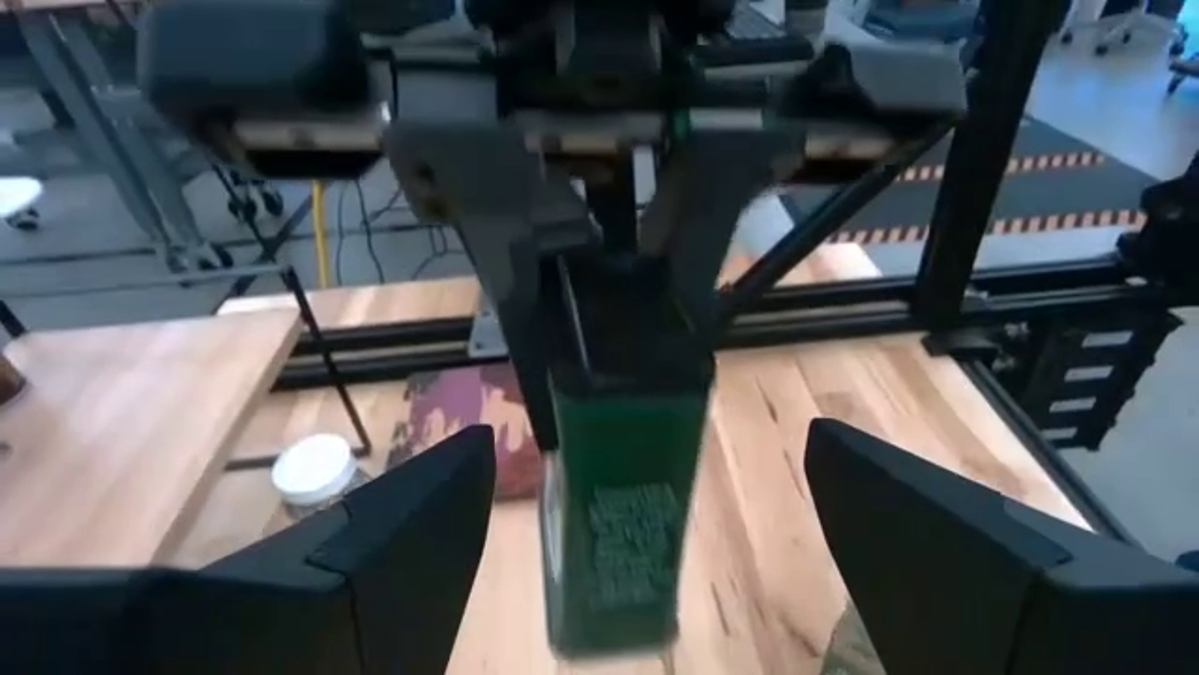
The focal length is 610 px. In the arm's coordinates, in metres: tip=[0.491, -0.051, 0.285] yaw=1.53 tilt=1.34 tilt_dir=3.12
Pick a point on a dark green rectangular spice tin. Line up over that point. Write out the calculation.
Dark green rectangular spice tin: at (628, 535)
Going straight down, the gripper lands at: (661, 464)
Error right in the image ≈ -0.007 m
Error up in the image ≈ 0.001 m
Image right, in the arm's axes = (cos(yaw), sin(yaw)) = (cos(1.53), sin(1.53)) = (0.041, 0.999)
Image up, in the arm's axes = (-sin(yaw), cos(yaw)) = (-0.999, 0.041)
Move = error right × image right + error up × image up = -0.007 × (0.041, 0.999) + 0.001 × (-0.999, 0.041) = (-0.001, -0.007) m
Goal = tip + move = (0.491, -0.051) + (-0.001, -0.007) = (0.490, -0.058) m
Length of the move = √((-0.001)² + (-0.007)²) = 0.007 m
Lined up already (within 0.02 m)? 0.007 < 0.02, so yes
